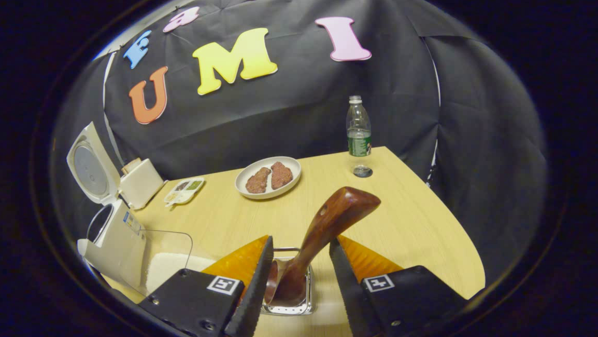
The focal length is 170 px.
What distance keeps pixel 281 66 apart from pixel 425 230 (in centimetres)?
70.9

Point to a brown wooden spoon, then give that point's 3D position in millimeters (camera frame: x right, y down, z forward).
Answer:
[328,226], at (19, 42, 99)

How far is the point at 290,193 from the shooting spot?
16.05 inches

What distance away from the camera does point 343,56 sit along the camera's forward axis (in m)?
0.493

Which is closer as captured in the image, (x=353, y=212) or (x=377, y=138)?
(x=353, y=212)

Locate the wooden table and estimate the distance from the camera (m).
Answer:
(421, 231), 0.214 m

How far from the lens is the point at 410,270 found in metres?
0.061

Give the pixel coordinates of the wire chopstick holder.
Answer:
(289, 307)

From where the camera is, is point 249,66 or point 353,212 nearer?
point 353,212

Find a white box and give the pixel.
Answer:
(139, 182)

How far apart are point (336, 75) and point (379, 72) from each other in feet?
0.638

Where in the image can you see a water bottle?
(359, 133)

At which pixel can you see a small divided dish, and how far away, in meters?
(185,190), 0.500 meters

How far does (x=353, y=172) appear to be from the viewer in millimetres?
440

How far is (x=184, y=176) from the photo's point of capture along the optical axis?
27.29 inches

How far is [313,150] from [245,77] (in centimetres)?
44.4

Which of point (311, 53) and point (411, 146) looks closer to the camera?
point (311, 53)

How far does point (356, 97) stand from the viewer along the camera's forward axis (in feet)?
1.132

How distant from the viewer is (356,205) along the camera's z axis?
0.291ft

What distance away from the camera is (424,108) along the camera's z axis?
1.888 feet

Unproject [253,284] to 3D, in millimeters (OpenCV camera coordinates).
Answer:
(-25, 74, 69)

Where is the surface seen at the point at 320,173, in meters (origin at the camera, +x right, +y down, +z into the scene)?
(0.061, 0.016, 0.466)

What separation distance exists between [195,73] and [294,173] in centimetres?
65.1
